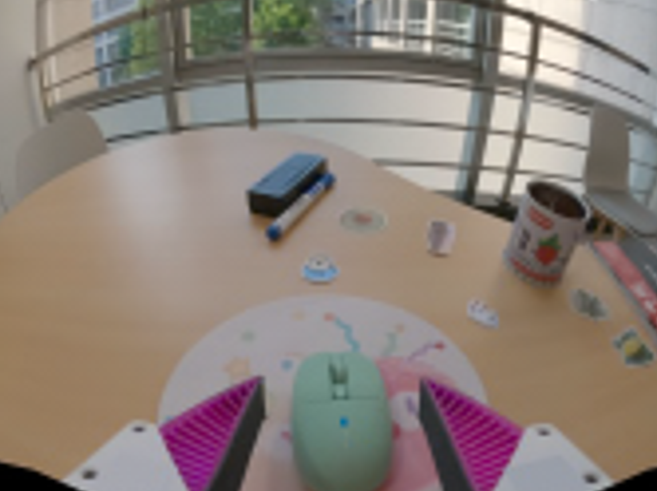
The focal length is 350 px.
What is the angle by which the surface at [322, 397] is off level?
14 deg
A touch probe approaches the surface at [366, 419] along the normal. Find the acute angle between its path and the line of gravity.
12 deg
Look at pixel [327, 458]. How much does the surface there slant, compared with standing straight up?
70 deg
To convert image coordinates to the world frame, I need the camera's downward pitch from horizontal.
37 deg
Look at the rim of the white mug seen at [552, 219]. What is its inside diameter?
67 millimeters
